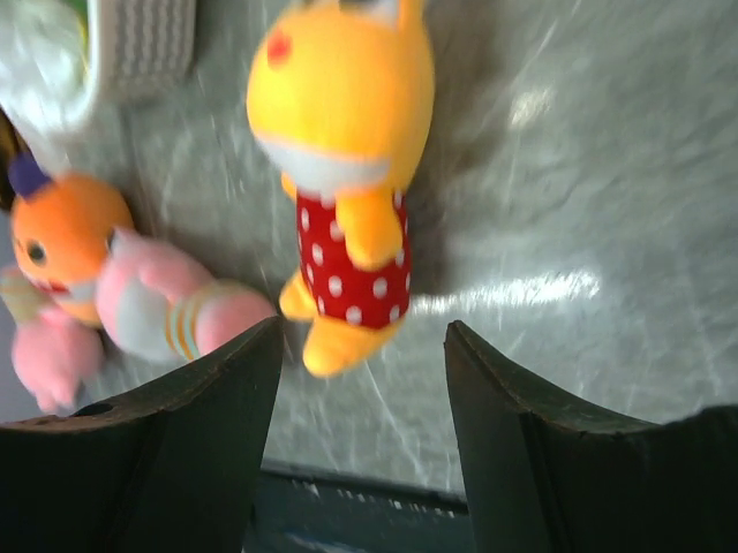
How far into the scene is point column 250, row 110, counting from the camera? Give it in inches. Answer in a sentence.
Point column 250, row 110 has a depth from the camera of 8.5 in.
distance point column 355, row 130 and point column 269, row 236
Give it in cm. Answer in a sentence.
Measured point to point, point column 355, row 130 and point column 269, row 236 are 18.6 cm apart.
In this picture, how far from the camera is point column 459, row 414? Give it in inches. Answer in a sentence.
Point column 459, row 414 sits 4.9 in from the camera.
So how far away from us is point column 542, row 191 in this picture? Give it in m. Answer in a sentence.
The estimated depth of point column 542, row 191 from the camera is 0.228 m.
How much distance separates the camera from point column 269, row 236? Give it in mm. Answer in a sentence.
Point column 269, row 236 lies at roughly 355 mm from the camera.
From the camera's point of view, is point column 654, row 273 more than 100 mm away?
Yes.
